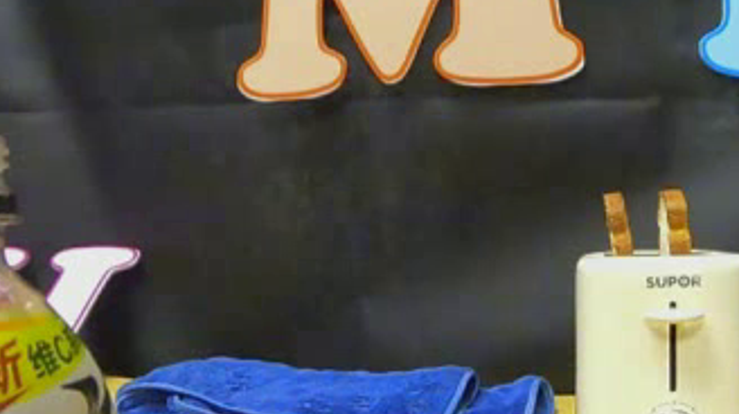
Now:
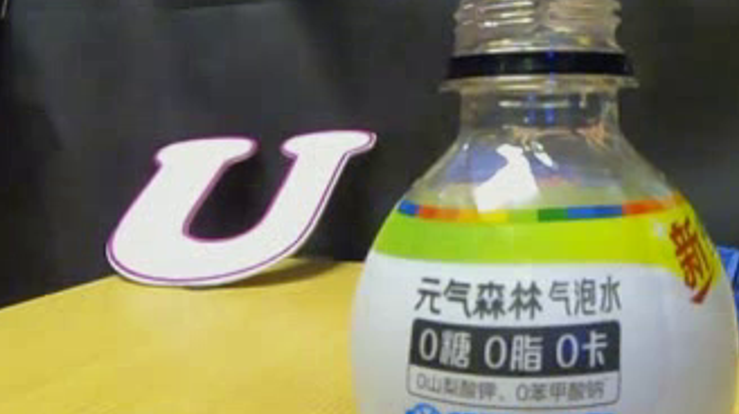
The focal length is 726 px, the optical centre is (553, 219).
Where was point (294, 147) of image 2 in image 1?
[62, 260]
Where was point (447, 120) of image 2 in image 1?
[199, 235]
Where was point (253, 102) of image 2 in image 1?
[26, 209]
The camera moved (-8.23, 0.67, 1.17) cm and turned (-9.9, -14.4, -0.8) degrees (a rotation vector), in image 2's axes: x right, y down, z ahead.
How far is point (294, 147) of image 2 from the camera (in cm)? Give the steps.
Same point in image 1: (62, 260)
Lens distortion: too large to triangulate
Depth ~ 90.2 cm
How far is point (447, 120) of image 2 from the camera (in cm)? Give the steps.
Same point in image 1: (199, 235)
Lens distortion: too large to triangulate
Depth ~ 83.2 cm
